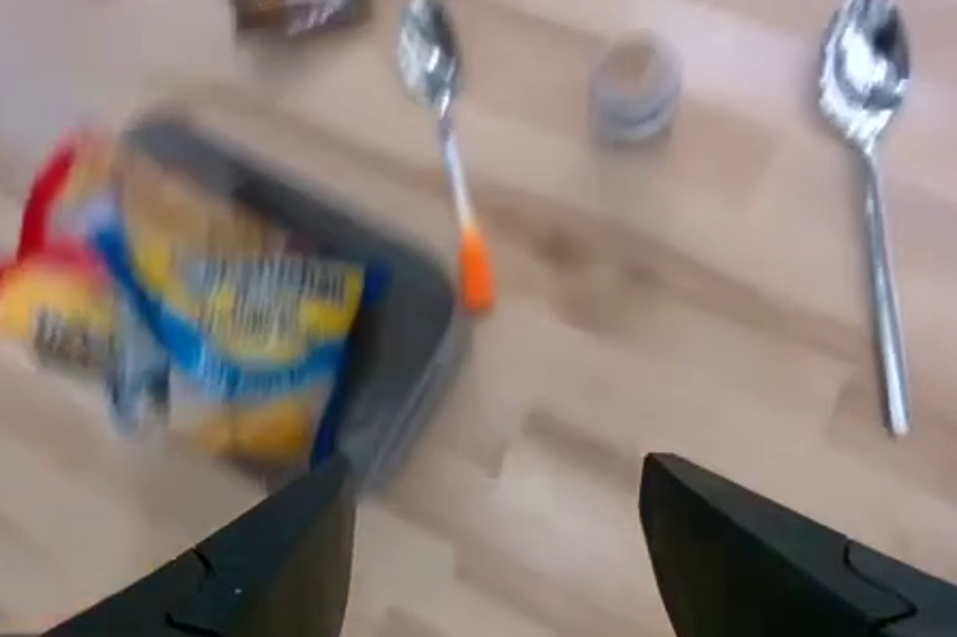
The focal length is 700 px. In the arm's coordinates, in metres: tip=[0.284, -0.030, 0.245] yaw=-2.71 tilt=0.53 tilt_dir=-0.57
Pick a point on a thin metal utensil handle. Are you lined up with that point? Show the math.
Thin metal utensil handle: at (882, 269)
Spot straight below the gripper: (618, 448)
Error right in the picture ≈ 0.123 m
Error up in the picture ≈ 0.086 m
Picture right, in the arm's axes = (cos(yaw), sin(yaw)) = (cos(-2.71), sin(-2.71)) = (-0.908, -0.418)
Picture up, in the arm's axes = (-sin(yaw), cos(yaw)) = (0.418, -0.908)
Move = error right × picture right + error up × picture up = 0.123 × (-0.908, -0.418) + 0.086 × (0.418, -0.908) = (-0.076, -0.130) m
New position = tip + move = (0.284, -0.030) + (-0.076, -0.130) = (0.208, -0.160) m
Length of the move = √((-0.076)² + (-0.130)²) = 0.151 m
Lined up (within 0.02 m)? 0.151 ≥ 0.02, so no
